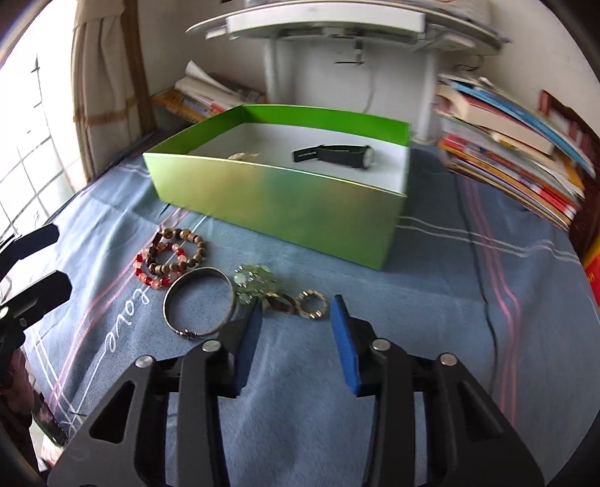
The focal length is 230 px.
**Question:** Does point (x=128, y=202) appear deeper in the image than point (x=276, y=334)?
**Answer:** yes

**Question:** Report the depth value at point (x=290, y=382).
**Answer:** ~4.8 inches

**Question:** Tell me how far into the scene point (x=395, y=358) sits, measured from the camera.
**Answer:** ~2.7 inches

**Question:** Distance between point (x=203, y=125) and point (x=290, y=382) please
**Answer:** ~12.9 inches

**Question:** Along the viewing direction, how far away is point (x=203, y=125)?
**Answer:** ~11.1 inches

**Question:** In this image, which is closer: point (x=409, y=76) or point (x=208, y=167)?
**Answer:** point (x=208, y=167)

**Question:** What is the Euclidean distance between point (x=409, y=76) and point (x=128, y=202)?
**Answer:** ~23.5 inches

